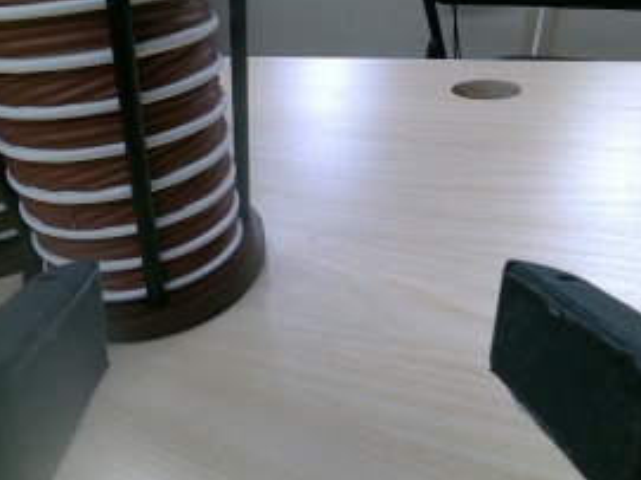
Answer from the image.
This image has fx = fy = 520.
Prompt: The spot at (618, 424) or the spot at (337, 310): which one is farther away from the camera?
1) the spot at (618, 424)
2) the spot at (337, 310)
Response: 2

Prompt: The spot at (341, 419) or the spot at (616, 374): which one is farther away from the camera?
1) the spot at (616, 374)
2) the spot at (341, 419)
Response: 2

Prompt: The spot at (344, 332) or the spot at (112, 95): which one is farther away from the camera?
1) the spot at (112, 95)
2) the spot at (344, 332)
Response: 2

Prompt: Say the depth of the spot at (261, 3).
1) 164.5 cm
2) 77.2 cm
Response: 1

Prompt: I'm wondering how far the spot at (112, 95) is from the spot at (341, 419).
1) 12.2 cm
2) 6.5 cm
Response: 1

